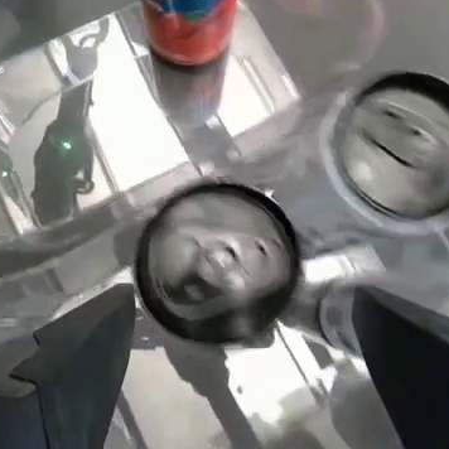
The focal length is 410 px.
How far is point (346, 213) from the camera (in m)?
0.149
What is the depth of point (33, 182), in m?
0.297
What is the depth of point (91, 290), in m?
0.284
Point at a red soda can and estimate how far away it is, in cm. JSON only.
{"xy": [188, 20], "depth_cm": 26.2}
